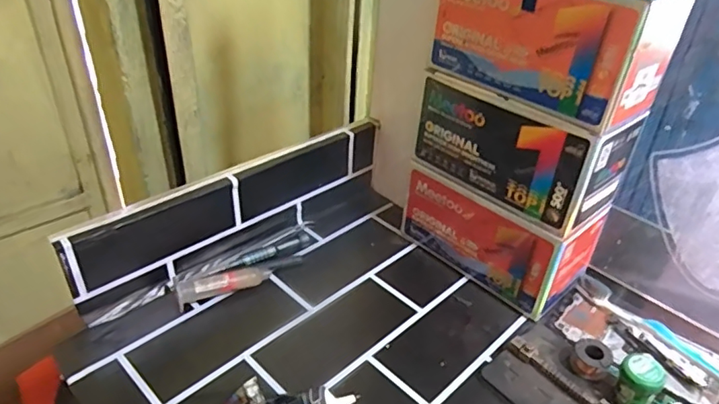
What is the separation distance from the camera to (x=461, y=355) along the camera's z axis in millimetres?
462

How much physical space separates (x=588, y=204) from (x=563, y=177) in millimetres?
42

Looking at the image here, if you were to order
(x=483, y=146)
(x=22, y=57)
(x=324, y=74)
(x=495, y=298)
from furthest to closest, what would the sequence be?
1. (x=324, y=74)
2. (x=22, y=57)
3. (x=495, y=298)
4. (x=483, y=146)

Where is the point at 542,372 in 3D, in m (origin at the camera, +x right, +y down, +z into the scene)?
(0.153, 0.142, 0.438)

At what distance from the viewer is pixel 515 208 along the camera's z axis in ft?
1.545

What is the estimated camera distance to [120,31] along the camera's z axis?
0.773 m

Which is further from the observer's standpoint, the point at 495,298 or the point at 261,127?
the point at 261,127

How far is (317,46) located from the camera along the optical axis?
3.434 feet

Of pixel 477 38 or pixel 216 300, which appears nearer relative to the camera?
pixel 477 38

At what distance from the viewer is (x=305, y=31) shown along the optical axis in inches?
40.69

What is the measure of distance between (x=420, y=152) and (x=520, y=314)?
0.604 ft

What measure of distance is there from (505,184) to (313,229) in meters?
0.229

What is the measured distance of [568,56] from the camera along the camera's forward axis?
1.291ft

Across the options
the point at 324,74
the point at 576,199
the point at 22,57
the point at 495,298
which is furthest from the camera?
the point at 324,74

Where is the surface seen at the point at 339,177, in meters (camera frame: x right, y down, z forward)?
(-0.023, -0.028, 0.612)

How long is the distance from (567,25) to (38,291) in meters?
1.030

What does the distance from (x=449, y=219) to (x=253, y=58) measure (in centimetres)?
56.5

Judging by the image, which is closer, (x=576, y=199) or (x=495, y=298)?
(x=576, y=199)

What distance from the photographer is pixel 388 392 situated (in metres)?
0.428

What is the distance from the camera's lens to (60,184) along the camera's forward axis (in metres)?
1.019

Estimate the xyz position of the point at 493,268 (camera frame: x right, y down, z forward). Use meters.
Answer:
(0.131, 0.065, 0.514)

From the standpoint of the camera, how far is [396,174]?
0.658 m

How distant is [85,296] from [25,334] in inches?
28.37
